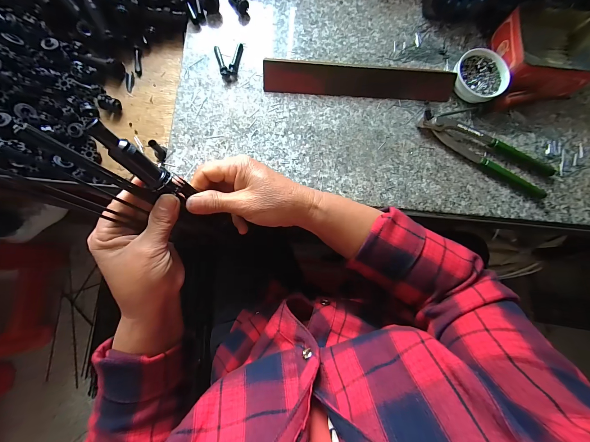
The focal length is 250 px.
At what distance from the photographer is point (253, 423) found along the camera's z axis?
0.653 ft

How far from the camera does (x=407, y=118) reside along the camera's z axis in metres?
0.352

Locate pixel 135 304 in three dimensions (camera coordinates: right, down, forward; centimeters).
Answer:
(-13.8, 7.3, 21.6)

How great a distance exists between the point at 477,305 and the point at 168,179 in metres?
0.304

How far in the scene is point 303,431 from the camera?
0.173 meters

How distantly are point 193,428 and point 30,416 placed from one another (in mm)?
1400

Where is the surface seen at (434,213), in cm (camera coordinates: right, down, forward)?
(18.8, -1.0, 33.5)

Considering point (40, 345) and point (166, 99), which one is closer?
point (166, 99)

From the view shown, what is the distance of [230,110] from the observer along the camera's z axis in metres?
0.333

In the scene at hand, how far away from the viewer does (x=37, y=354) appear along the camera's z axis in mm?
973

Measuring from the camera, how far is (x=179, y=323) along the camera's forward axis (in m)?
0.267

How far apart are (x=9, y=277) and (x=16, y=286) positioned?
4.2 centimetres

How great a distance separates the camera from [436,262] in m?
0.255

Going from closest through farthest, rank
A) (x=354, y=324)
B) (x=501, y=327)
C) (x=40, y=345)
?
(x=501, y=327), (x=354, y=324), (x=40, y=345)

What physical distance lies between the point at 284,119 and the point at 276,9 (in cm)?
17.4

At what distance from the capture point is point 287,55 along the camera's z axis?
0.351 metres

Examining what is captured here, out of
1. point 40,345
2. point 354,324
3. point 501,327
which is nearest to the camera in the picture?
point 501,327

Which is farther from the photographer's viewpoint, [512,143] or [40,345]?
[40,345]

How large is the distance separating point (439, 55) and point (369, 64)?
0.361ft

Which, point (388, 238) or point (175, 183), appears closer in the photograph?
point (175, 183)

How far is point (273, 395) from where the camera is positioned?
218mm

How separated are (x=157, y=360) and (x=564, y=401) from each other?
31.9cm

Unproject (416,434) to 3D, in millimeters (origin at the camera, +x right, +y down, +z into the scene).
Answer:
(79, 139, 162)
